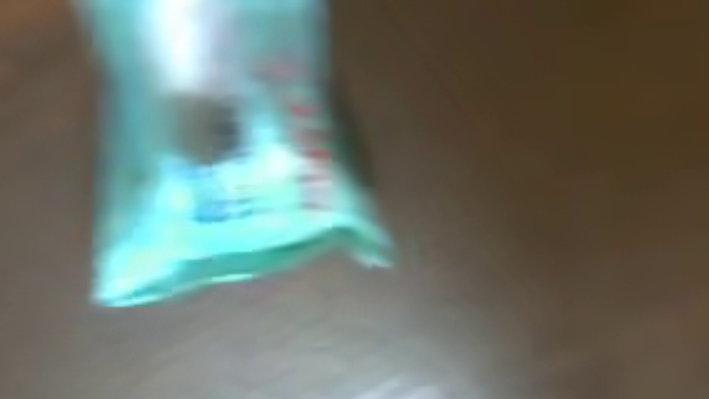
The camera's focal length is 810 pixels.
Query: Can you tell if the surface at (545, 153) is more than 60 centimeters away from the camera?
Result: No.
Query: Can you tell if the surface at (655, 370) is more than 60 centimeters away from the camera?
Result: No.
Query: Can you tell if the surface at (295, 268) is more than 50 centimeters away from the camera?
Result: No.
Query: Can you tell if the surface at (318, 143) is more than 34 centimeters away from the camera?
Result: No.
